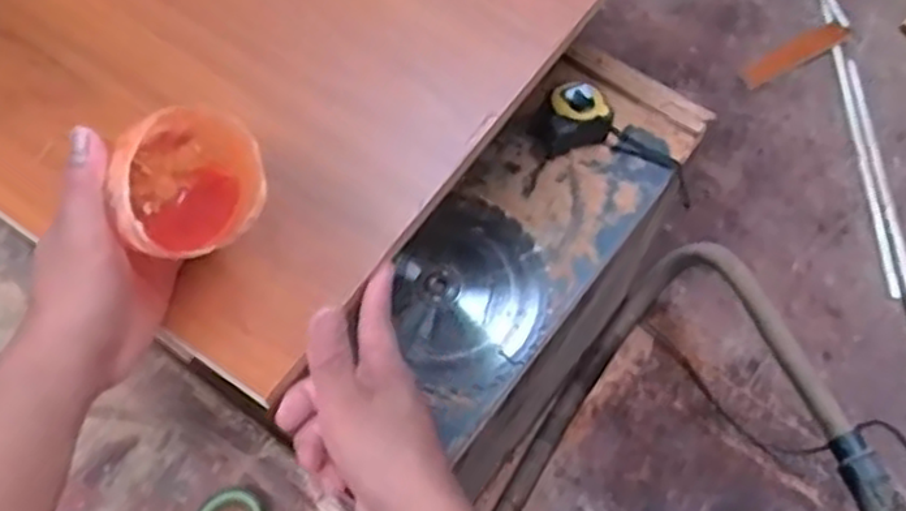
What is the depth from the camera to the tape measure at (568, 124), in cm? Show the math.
Opposite edges: (533, 132), (611, 108)
Actual span across the view ≈ 9.7 cm
Span in pixels = √((611 − 533)² + (132 − 108)²) = 82 px
Focal length ≈ 840 px
Depth = focal length × actual span / span in pixels = 840 × 9.7 / 82 = 99.4 cm
